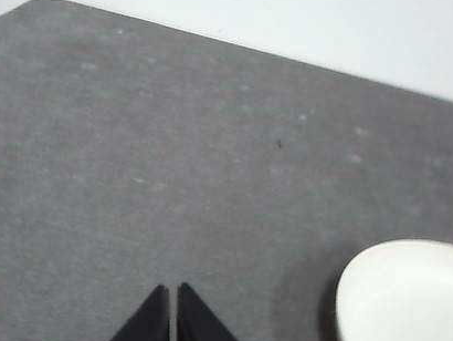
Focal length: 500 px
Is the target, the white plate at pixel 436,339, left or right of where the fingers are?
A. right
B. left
A

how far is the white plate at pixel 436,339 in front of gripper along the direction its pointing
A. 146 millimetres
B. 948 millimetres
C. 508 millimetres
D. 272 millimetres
A

